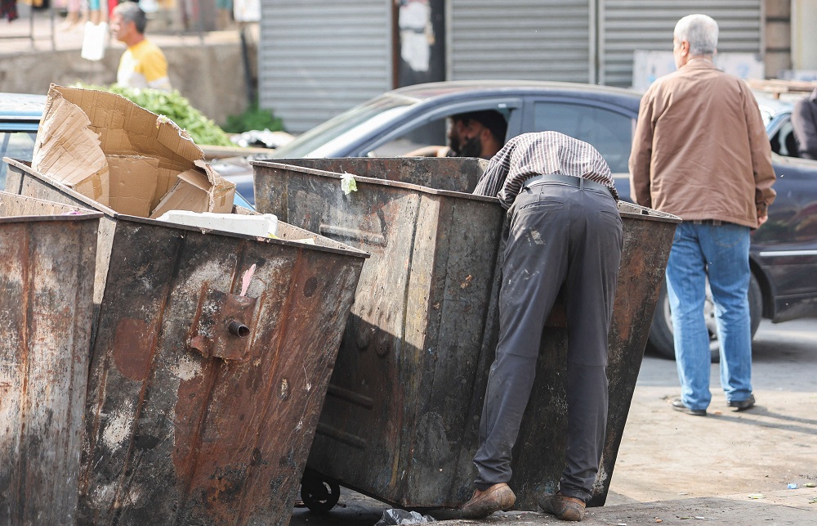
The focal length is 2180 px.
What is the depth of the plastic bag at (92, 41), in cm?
1946.9
